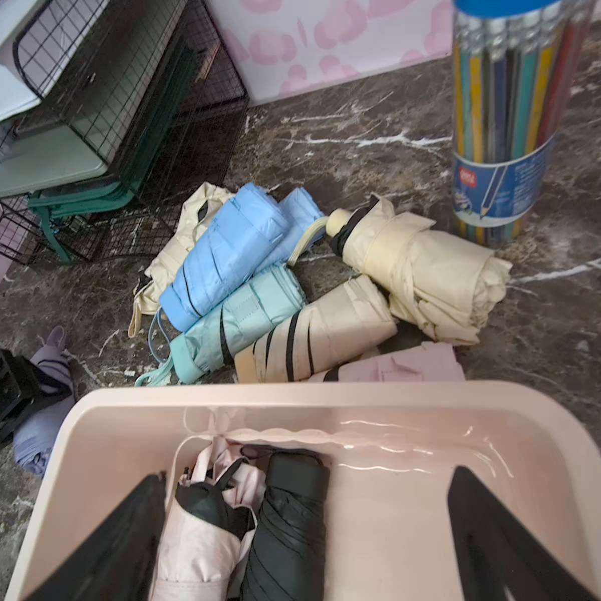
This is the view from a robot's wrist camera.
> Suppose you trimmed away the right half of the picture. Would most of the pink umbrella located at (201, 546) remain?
yes
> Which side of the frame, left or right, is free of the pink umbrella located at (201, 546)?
right
